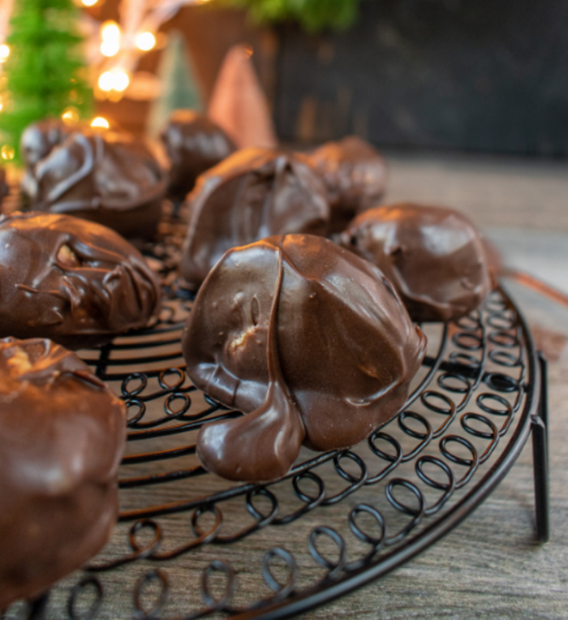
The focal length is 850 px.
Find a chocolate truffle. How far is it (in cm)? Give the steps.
Position in the image: (296, 354)
Endpoints: (211, 471), (364, 261)
Size in the image = √((364 - 211)² + (471 - 261)²) = 260 px
Actual size ≈ 4.8 cm
Distance = focal length · actual size / size in the image = 850 · 4.8 / 260 = 15.7 cm
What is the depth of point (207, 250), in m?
0.197
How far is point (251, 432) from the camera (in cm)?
15.2
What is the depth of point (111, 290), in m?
0.176
